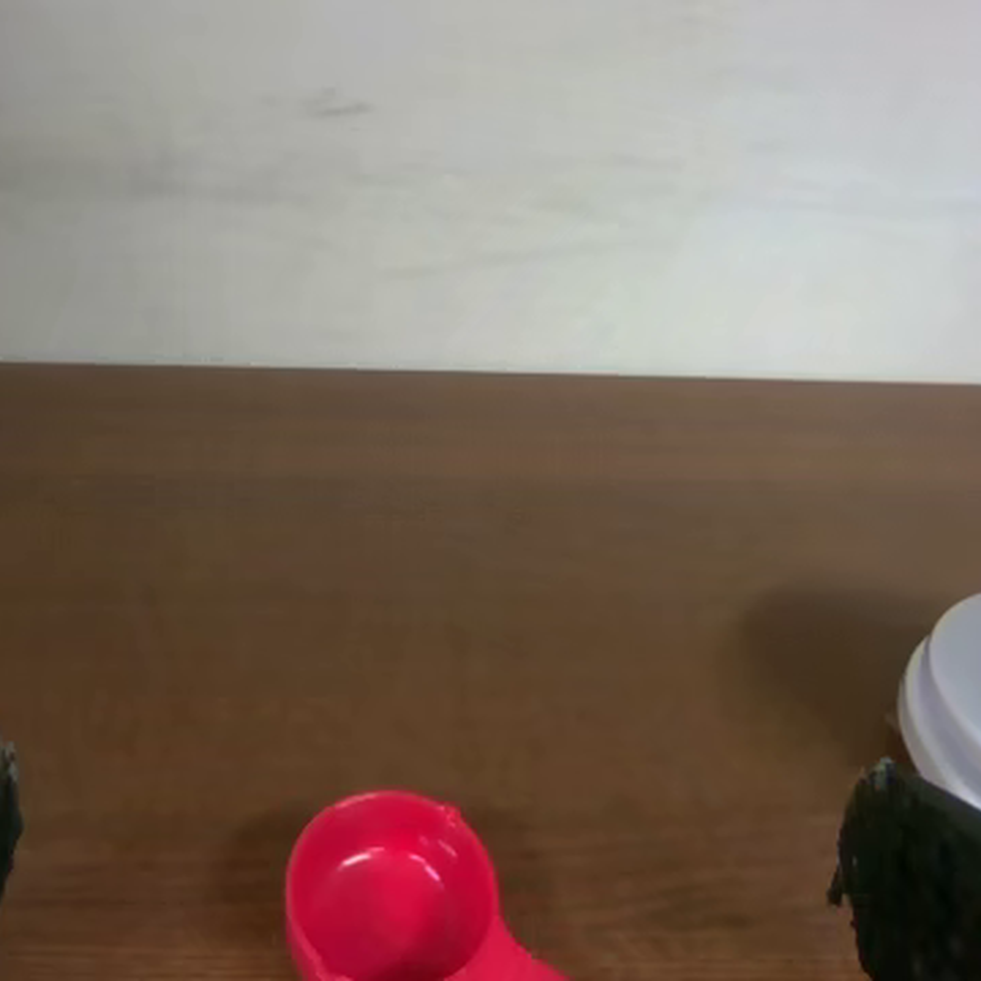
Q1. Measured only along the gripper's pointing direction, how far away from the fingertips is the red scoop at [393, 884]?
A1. About 113mm along the axis.

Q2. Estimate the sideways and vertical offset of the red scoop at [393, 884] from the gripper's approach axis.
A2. Shift 15mm left and 148mm down.

